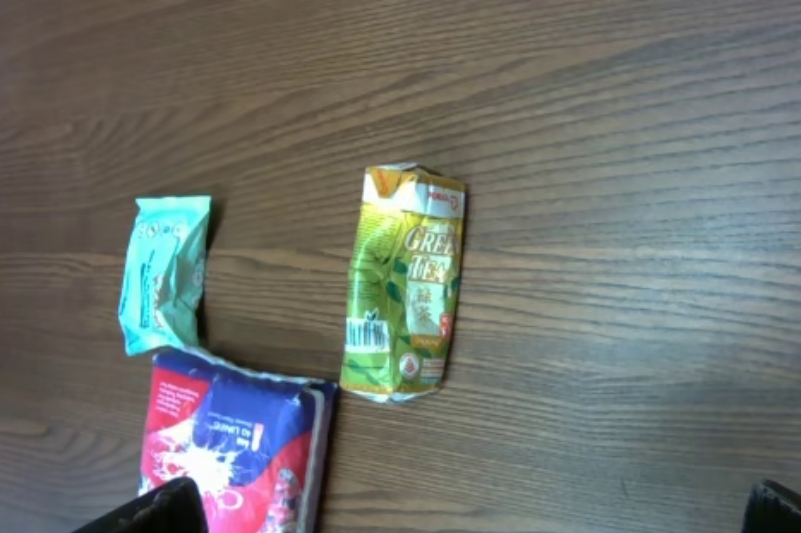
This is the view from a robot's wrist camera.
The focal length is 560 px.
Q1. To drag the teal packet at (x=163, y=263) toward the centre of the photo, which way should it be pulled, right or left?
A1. right

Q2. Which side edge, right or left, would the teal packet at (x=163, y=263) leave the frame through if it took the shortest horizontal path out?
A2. left

